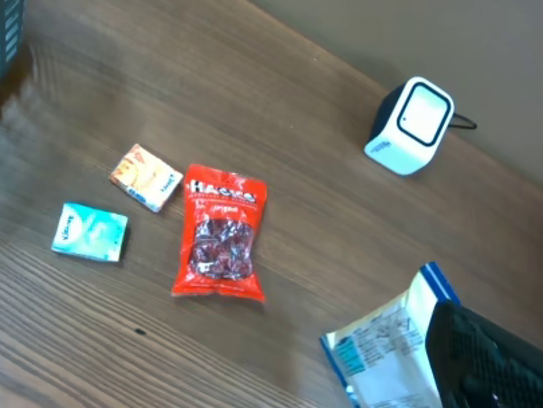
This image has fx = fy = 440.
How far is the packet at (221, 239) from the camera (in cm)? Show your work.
Physical size ≈ 15.5 cm
Edges: (218, 293), (226, 172)
Size in pixels = √((226 - 218)² + (293 - 172)²) = 121 px
Distance = focal length · physical size / size in pixels = 440 · 15.5 / 121 = 56.4 cm
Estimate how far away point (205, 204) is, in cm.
53.4
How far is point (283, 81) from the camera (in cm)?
67.3
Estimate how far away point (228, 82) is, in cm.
64.0
